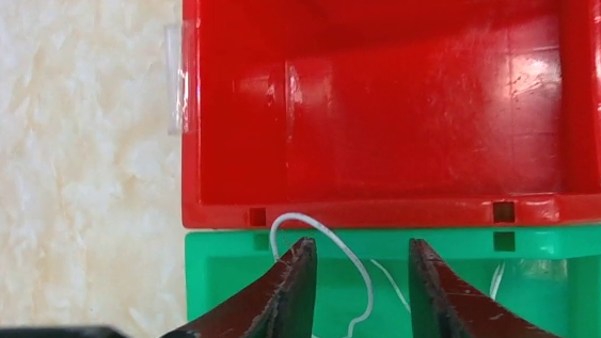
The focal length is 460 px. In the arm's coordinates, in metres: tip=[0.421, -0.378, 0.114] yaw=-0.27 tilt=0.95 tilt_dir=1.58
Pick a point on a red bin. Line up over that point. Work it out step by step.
Red bin: at (412, 63)
Where the gripper would land: (377, 247)
Gap right in the picture ≈ -0.007 m, after correcting for the viewing angle (in raw pixels, the point is right of the landing spot)
Gap up in the picture ≈ 0.088 m
Picture right, in the arm's axes = (cos(yaw), sin(yaw)) = (cos(-0.27), sin(-0.27)) = (0.964, -0.267)
Picture up, in the arm's axes = (-sin(yaw), cos(yaw)) = (0.267, 0.964)
Move = gap right × picture right + gap up × picture up = -0.007 × (0.964, -0.267) + 0.088 × (0.267, 0.964) = (0.017, 0.087) m
Target = tip + move = (0.421, -0.378) + (0.017, 0.087) = (0.438, -0.291) m
Distance to move = √(0.017² + 0.087²) = 0.089 m
Lined up already (within 0.02 m)? 0.089 ≥ 0.02, so no
